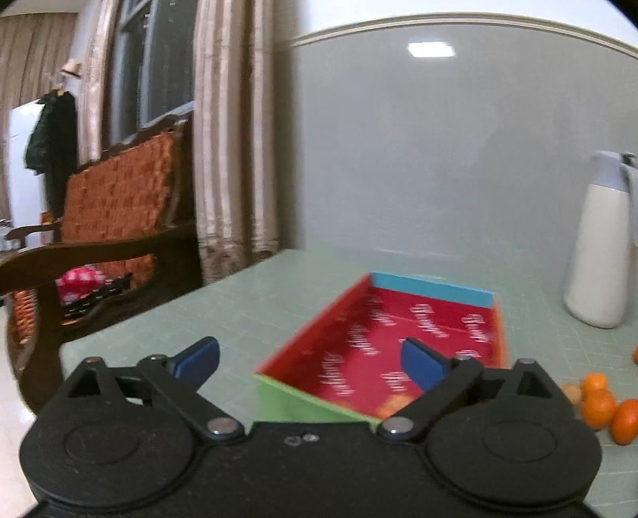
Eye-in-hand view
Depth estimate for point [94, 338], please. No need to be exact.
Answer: 0.30 m
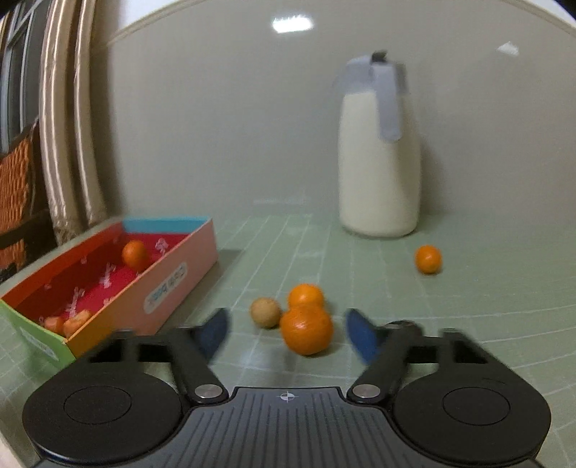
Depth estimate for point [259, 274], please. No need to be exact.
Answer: 0.31 m
